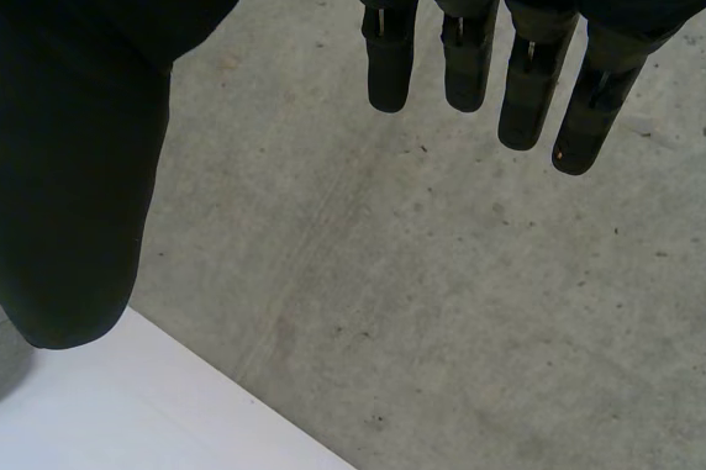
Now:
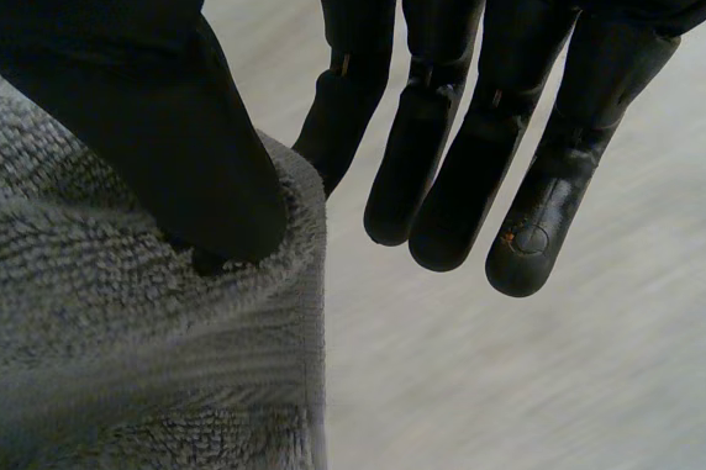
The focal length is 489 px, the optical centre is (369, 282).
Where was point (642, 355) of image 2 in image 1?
out of view
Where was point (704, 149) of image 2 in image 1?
out of view
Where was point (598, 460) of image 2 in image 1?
out of view
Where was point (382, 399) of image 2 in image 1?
[573, 424]
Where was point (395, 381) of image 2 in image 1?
[579, 405]
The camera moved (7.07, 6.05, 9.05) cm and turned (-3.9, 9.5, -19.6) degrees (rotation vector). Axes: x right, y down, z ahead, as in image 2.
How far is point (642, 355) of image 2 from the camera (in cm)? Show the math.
Match in image 1: out of view, so can't triangulate
Depth ≈ 53.1 cm
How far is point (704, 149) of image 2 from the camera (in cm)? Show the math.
Match in image 1: out of view, so can't triangulate
Depth ≈ 52.6 cm
